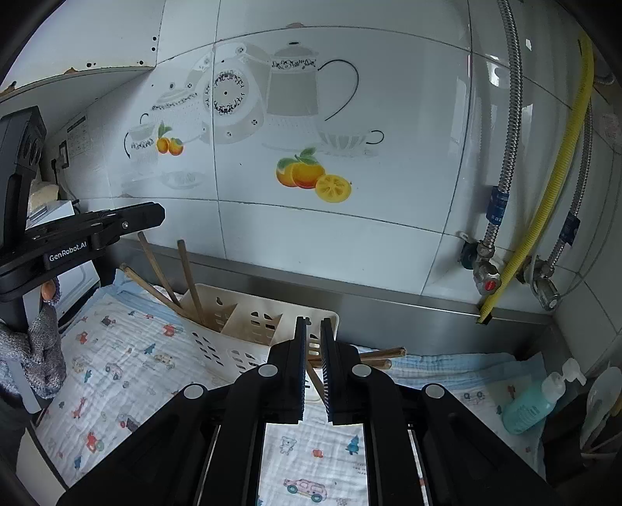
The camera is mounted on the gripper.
closer to viewer the spot at column 348, row 400 vs the spot at column 116, row 329:
the spot at column 348, row 400
range to the spot at column 264, row 292:
384 millimetres
farther target (the spot at column 119, row 287, the spot at column 354, row 453):
the spot at column 119, row 287
straight-line distance the spot at column 348, row 400 to the spot at column 264, row 292:
325 millimetres
lens-to-spot at column 451, row 94 distance:
186 millimetres
measured depth of the spot at column 302, row 104:
240 millimetres
